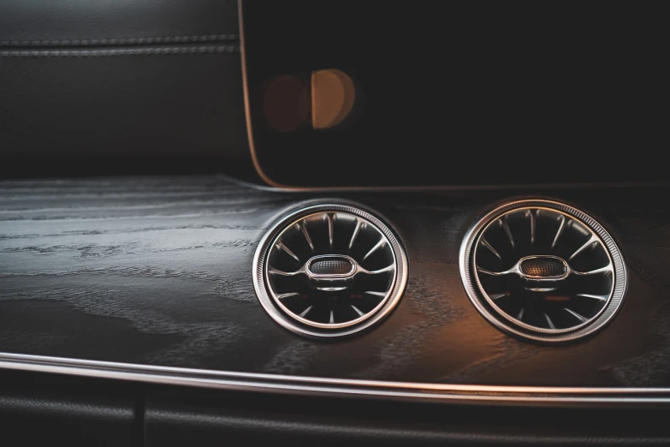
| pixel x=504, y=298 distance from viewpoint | 28.0 centimeters |
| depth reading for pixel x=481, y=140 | 32.9 centimeters |
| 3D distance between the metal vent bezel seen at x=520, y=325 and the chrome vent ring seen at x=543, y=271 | 3.1 centimeters |
